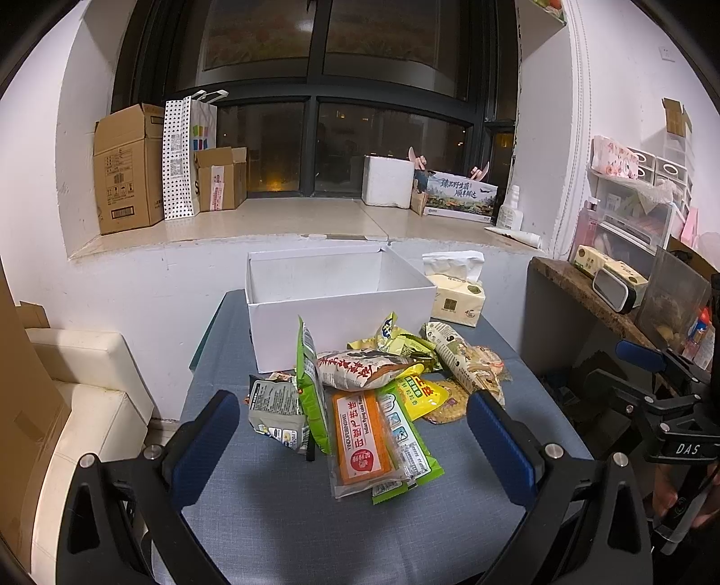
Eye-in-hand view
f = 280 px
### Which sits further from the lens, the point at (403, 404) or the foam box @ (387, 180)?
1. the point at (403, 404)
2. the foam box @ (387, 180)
2. the foam box @ (387, 180)

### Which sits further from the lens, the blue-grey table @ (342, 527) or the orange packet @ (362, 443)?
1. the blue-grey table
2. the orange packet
2. the orange packet

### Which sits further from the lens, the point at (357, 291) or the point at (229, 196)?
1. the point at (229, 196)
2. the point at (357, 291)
1. the point at (229, 196)

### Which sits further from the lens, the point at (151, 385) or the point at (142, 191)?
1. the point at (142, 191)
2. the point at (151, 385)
2. the point at (151, 385)

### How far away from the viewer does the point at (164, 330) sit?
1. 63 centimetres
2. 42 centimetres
1. 63 centimetres

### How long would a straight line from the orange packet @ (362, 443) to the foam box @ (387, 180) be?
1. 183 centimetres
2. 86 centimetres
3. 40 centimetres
2. 86 centimetres

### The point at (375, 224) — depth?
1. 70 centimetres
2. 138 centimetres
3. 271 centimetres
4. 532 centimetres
1. 70 centimetres

